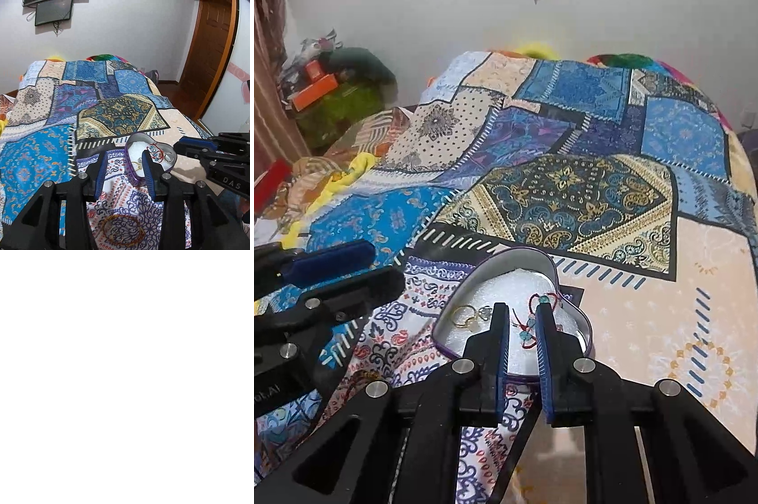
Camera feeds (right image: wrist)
Operator: hey which is further back, the point at (665,397) or the heart-shaped tin at (521,271)
Answer in a sentence.
Robot: Of the two, the point at (665,397) and the heart-shaped tin at (521,271), the farther is the heart-shaped tin at (521,271).
Operator: Tell me the distance between the point at (338,55) and the heart-shaped tin at (521,271). (in centimetres) Answer in a sentence.
Robot: The distance separating the point at (338,55) and the heart-shaped tin at (521,271) is roughly 171.7 centimeters.
Operator: At what distance from the camera does the point at (340,151) appear, in centimetres? Answer in a sentence.
Robot: The estimated depth of the point at (340,151) from the camera is 96.3 centimeters.
Operator: Distance of the point at (530,55) from the lens, in centimetres? Tell me briefly.
Robot: The point at (530,55) sits 116.1 centimeters from the camera.
Operator: The point at (383,32) and the point at (717,197): which one is nearer to the camera? Answer in a sentence.
Robot: Of the point at (383,32) and the point at (717,197), the one in front from the camera's view is the point at (717,197).
